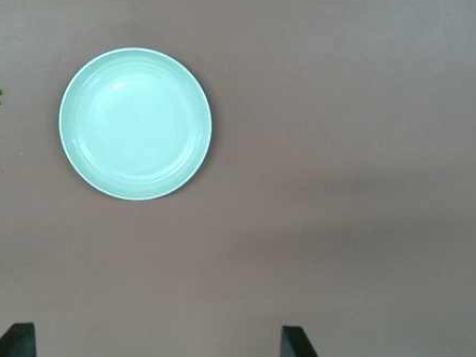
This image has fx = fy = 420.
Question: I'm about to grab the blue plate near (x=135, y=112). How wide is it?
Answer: Roughly 7.8in.

